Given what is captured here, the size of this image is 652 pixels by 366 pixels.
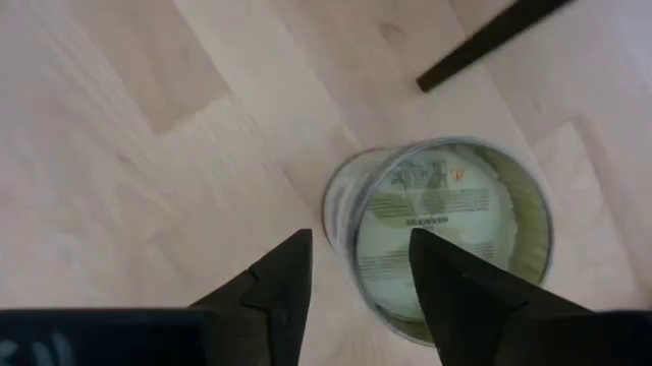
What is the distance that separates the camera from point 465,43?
14.4cm

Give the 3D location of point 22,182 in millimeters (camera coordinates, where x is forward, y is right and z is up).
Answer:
(185, -172, 1)

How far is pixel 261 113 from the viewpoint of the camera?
0.201m

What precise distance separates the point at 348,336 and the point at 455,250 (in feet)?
0.501

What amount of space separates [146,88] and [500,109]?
226 millimetres

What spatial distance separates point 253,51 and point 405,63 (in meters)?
0.097

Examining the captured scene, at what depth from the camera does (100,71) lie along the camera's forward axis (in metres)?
0.188

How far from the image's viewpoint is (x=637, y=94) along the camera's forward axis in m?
0.234

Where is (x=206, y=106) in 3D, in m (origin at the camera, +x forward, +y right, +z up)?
(0.197, -0.072, 0.047)

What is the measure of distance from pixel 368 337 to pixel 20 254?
0.212 metres

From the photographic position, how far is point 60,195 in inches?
7.39

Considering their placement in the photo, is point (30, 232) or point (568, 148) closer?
point (30, 232)

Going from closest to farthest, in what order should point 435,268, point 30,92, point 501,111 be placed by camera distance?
point 435,268 → point 30,92 → point 501,111

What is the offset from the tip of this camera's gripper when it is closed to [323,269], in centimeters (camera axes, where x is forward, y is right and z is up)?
(10.1, -1.3, -3.6)

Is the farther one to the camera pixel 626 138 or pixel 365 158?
pixel 626 138

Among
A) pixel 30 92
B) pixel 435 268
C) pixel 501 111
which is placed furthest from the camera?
pixel 501 111

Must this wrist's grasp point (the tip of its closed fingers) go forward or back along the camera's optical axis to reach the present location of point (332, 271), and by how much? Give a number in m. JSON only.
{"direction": "forward", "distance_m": 0.102}

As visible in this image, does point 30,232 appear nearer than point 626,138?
Yes

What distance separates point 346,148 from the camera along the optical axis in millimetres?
209

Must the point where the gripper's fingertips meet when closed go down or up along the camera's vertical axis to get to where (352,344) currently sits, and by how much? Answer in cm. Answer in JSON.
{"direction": "down", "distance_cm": 8.6}

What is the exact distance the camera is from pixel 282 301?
0.066m

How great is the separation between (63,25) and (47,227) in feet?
0.377

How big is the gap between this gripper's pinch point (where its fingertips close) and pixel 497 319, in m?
0.054

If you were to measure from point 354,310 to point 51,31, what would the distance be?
0.797ft

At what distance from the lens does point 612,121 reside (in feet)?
0.764

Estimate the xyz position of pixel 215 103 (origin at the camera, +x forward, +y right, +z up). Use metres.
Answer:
(0.197, -0.067, 0.049)

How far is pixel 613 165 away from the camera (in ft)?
0.767
